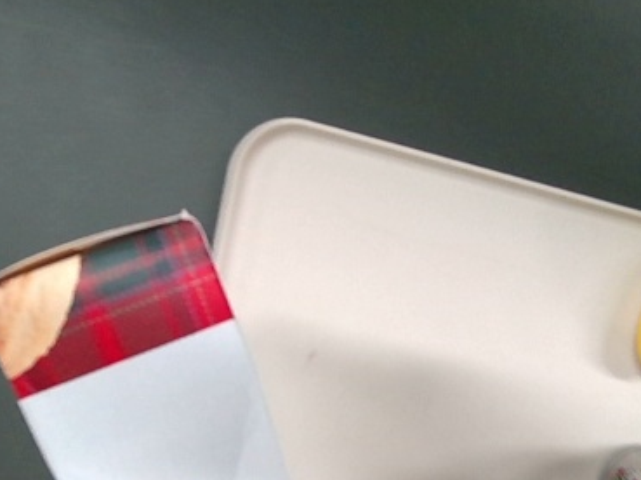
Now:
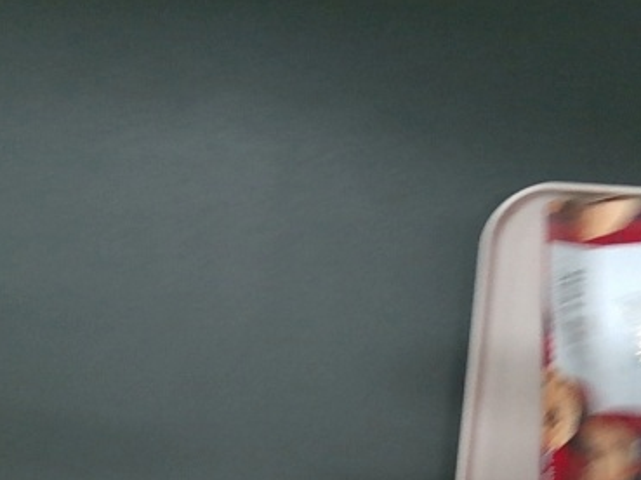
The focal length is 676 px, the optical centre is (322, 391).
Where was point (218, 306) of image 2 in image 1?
out of view
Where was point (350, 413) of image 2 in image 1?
hidden
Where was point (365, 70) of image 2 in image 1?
out of view
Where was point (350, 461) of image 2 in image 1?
hidden
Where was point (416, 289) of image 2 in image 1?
[162, 201]
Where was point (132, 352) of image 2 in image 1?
out of view
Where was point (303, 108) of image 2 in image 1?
out of view
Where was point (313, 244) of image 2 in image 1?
[59, 135]
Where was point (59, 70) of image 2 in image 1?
out of view
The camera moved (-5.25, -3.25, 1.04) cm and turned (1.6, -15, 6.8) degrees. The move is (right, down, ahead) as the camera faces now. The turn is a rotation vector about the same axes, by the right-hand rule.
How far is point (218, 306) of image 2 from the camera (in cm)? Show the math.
Same point in image 1: out of view, so can't triangulate
Depth by eye ~ 39.7 cm
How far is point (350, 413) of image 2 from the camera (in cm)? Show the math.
Same point in image 1: hidden, so can't triangulate
Depth by eye ~ 40.0 cm
